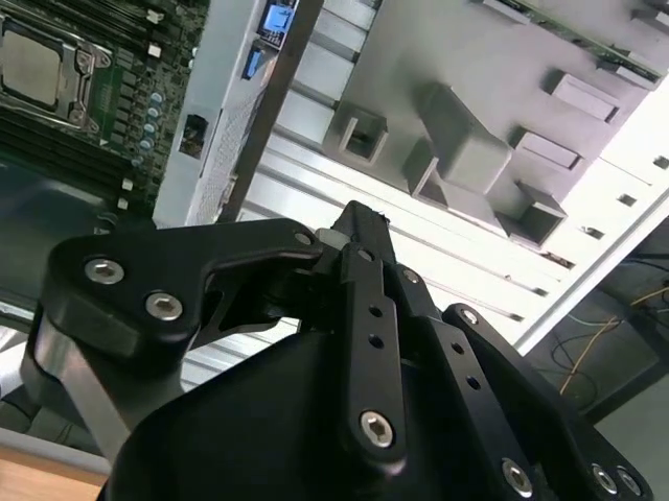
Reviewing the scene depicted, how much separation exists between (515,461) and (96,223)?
0.368 meters

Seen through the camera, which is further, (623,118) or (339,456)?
(623,118)

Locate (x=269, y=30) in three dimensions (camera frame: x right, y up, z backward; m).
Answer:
(-0.029, 0.100, -0.189)

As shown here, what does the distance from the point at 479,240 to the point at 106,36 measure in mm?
358

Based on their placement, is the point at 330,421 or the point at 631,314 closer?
the point at 330,421

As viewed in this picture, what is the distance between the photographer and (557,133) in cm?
33.5

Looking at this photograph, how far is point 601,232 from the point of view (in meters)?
0.395

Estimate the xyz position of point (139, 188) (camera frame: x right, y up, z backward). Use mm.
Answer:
(-169, 52, -360)

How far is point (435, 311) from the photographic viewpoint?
117 mm

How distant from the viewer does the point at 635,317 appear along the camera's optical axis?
1.399m

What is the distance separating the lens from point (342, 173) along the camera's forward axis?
0.371 metres

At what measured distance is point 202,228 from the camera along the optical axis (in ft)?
0.326

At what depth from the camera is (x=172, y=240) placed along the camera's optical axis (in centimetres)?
9.1

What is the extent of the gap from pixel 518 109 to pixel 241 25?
24.9 centimetres

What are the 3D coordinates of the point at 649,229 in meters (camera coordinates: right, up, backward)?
(0.299, 0.017, -0.387)

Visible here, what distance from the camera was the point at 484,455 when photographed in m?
0.068

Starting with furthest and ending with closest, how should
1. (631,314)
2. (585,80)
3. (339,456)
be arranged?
(631,314)
(585,80)
(339,456)

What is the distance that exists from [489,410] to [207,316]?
0.064 m

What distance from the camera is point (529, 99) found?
0.323 meters

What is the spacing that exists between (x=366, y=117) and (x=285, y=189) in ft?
0.329

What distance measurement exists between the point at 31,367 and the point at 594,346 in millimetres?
1824

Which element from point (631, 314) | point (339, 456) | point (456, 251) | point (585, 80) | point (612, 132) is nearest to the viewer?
point (339, 456)

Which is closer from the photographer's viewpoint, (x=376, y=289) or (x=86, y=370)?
(x=86, y=370)
